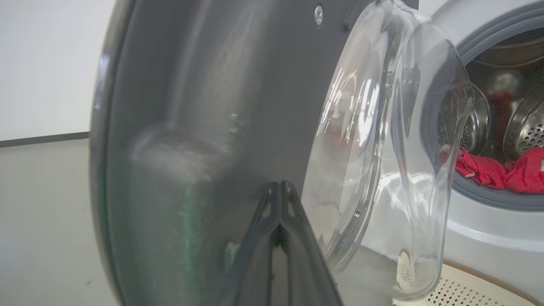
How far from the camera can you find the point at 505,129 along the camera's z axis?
581mm

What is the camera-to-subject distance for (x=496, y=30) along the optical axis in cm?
29.2

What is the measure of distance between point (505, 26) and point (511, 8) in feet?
0.078

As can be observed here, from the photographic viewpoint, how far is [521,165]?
0.384 meters

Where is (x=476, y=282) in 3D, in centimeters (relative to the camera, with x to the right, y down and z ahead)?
(42.8, 27.3, 43.4)

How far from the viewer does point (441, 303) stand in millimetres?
489

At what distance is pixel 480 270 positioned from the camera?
437mm

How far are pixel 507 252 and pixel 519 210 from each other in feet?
0.295

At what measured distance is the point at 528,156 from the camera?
14.94 inches

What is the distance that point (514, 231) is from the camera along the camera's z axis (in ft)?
1.255

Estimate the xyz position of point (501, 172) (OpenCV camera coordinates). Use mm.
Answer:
(453, 39, 410)

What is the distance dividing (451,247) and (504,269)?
0.325 feet

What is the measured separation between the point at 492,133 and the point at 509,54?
0.224m

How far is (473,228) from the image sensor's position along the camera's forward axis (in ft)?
1.385

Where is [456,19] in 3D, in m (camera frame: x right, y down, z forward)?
(0.280, -0.204, 0.316)

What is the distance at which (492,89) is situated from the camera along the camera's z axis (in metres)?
0.572
